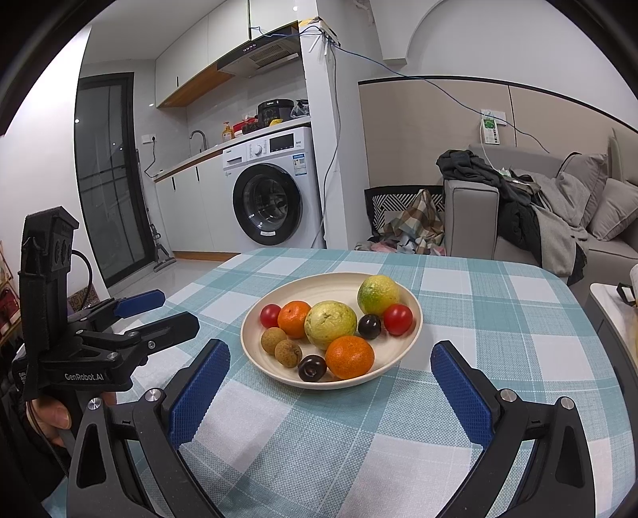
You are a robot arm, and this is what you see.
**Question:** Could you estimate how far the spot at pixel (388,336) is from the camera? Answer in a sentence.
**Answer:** The spot at pixel (388,336) appears at a camera distance of 0.251 meters.

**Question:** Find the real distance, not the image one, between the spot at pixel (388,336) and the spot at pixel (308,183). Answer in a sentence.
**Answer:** The Euclidean distance from the spot at pixel (388,336) to the spot at pixel (308,183) measures 1.082 meters.

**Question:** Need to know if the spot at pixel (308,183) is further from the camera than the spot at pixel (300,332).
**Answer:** Yep

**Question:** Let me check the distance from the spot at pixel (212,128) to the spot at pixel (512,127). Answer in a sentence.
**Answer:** The estimated distance from the spot at pixel (512,127) to the spot at pixel (212,128) is 2.503 meters.

